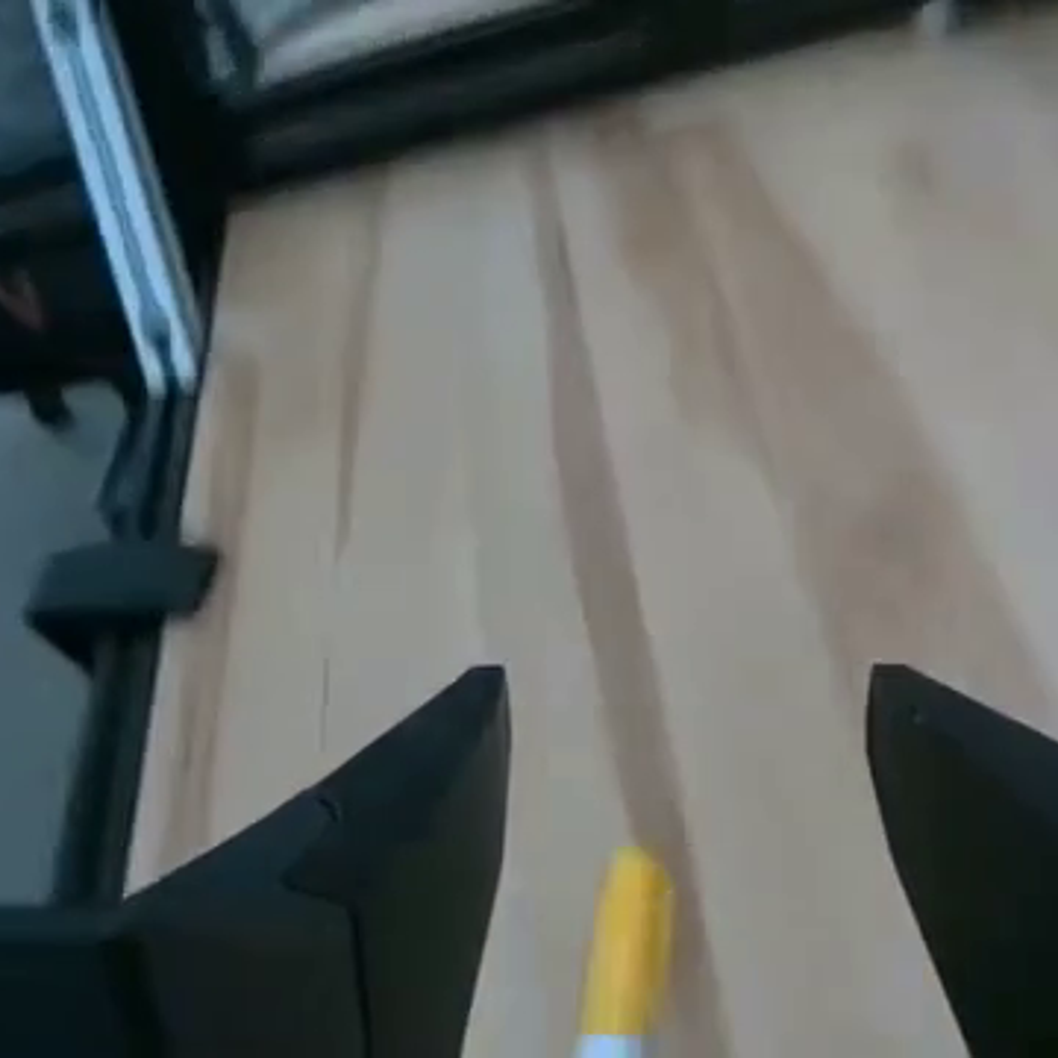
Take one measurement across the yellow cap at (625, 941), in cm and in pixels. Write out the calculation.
Physical size ~ 1.6 cm
Edges: (594, 938), (667, 947)
Size in the image = sqrt((667 - 594)**2 + (947 - 938)**2) = 74 px
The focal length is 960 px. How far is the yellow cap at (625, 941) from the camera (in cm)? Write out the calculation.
Depth = focal length * physical size / size in the image = 960 * 1.6 / 74 = 20.8 cm
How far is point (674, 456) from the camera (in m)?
0.284
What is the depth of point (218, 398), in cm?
34.4
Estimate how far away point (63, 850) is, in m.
0.248
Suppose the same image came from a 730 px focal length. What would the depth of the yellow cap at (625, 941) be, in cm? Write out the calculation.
Depth = focal length * physical size / size in the image = 730 * 1.6 / 74 = 15.8 cm
